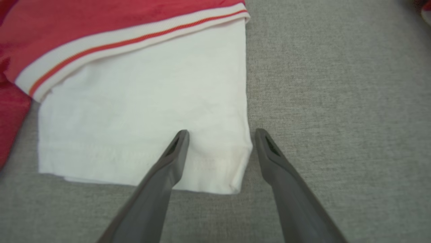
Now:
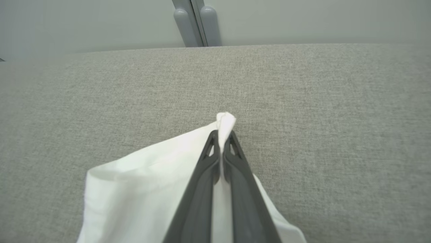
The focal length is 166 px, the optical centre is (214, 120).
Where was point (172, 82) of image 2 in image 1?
out of view
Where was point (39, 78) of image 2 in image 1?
out of view
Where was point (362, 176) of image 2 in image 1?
out of view
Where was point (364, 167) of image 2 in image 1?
out of view
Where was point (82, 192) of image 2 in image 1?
out of view
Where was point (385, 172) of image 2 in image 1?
out of view
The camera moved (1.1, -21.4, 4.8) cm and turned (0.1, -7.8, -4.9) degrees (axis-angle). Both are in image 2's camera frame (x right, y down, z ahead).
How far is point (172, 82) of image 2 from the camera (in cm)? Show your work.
In image 1: out of view, so can't triangulate
Estimated depth ≈ 17.6 cm
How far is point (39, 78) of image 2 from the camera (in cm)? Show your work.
In image 1: out of view, so can't triangulate
Estimated depth ≈ 21.0 cm
